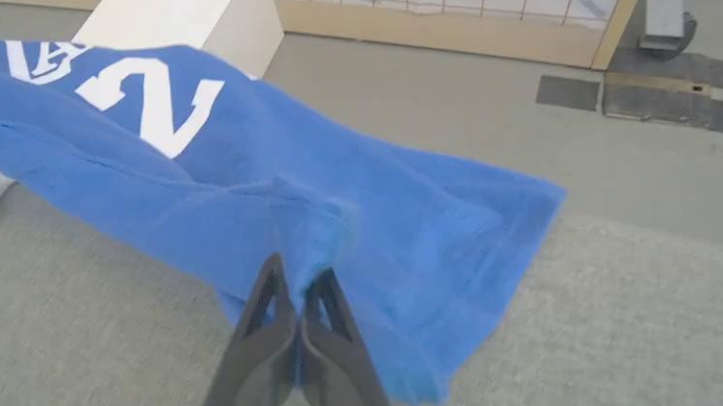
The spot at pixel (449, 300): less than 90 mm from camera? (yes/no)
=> no
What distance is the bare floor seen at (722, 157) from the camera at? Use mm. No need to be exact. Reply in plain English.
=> Somewhere near 614 mm.
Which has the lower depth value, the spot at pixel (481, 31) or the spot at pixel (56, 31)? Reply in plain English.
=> Looks like the spot at pixel (481, 31).
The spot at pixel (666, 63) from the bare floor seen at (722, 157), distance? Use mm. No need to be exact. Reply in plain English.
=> Best guess: 146 mm.
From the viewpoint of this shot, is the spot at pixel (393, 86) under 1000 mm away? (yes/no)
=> yes
